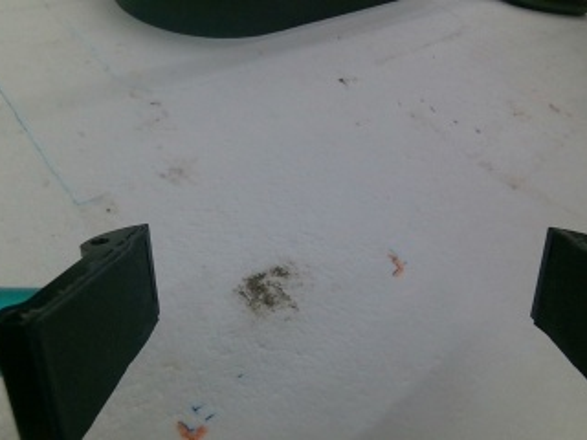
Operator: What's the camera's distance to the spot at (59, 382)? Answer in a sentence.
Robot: From the lens, the spot at (59, 382) is about 6 cm away.
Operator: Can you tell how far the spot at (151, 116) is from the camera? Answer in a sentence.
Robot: From where the picture was taken, the spot at (151, 116) is about 21 cm away.
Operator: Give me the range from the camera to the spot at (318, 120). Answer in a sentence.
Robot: The distance between the lens and the spot at (318, 120) is 23 cm.
